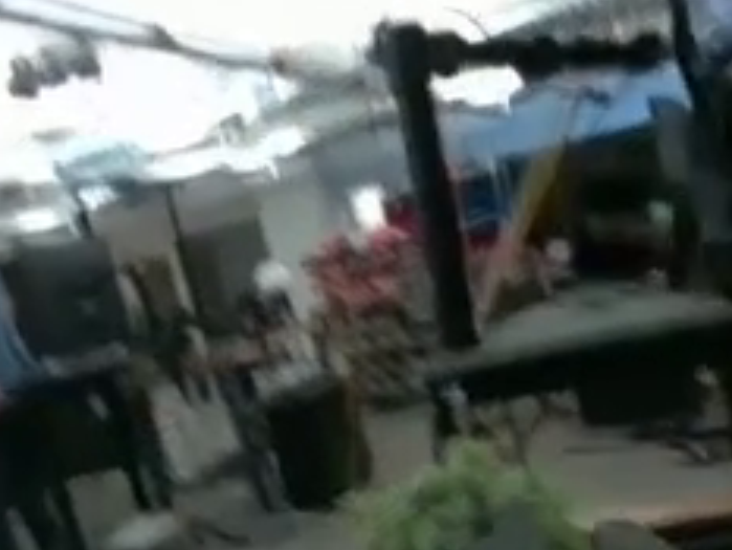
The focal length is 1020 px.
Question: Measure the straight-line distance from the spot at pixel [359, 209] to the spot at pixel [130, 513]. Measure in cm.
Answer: 171.8 centimetres

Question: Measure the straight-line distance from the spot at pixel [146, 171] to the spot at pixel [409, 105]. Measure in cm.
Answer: 387.3 centimetres

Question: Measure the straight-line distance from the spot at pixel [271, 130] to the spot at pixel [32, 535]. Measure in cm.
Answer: 204.3 centimetres

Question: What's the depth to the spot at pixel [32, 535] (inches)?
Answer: 153.2 inches

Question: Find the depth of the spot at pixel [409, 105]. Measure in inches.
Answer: 44.2 inches

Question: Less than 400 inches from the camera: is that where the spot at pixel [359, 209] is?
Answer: Yes

